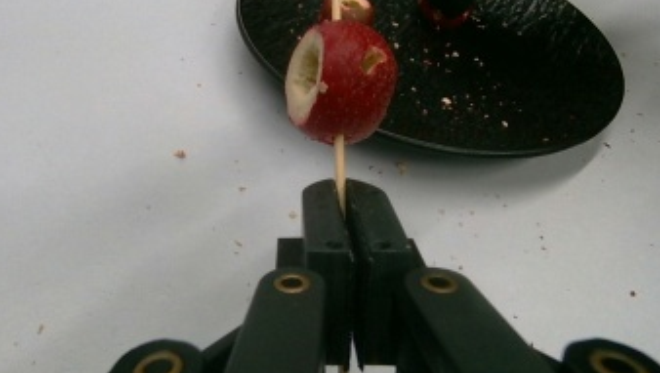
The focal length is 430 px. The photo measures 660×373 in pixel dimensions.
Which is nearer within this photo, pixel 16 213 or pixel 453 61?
pixel 16 213

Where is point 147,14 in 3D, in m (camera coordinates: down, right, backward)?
(-0.101, -0.107, -0.241)

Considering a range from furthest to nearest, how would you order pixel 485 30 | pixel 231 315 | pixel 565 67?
pixel 485 30 → pixel 565 67 → pixel 231 315

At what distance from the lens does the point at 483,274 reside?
16.7cm

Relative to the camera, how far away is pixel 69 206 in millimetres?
155

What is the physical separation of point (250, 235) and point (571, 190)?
148 mm

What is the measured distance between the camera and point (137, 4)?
9.69 inches

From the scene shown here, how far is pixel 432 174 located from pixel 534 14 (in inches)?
6.01

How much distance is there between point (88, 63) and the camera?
0.207 meters

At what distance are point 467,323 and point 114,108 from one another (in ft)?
0.606

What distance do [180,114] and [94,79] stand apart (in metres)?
0.050

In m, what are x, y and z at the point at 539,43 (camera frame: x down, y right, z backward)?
(-0.084, 0.123, -0.259)

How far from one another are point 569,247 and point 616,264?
0.061 feet

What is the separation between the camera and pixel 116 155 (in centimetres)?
17.3

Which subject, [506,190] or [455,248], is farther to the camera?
[506,190]

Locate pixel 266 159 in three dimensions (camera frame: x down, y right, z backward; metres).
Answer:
(-0.012, -0.028, -0.185)

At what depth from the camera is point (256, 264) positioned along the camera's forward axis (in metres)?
0.153

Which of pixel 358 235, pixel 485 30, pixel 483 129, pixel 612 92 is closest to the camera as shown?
pixel 358 235

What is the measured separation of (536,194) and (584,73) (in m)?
0.086

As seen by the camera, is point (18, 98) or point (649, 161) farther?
point (649, 161)

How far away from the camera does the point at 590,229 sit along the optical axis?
19.0cm

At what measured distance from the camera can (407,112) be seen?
7.89 inches

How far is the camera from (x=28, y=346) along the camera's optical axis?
4.81 inches
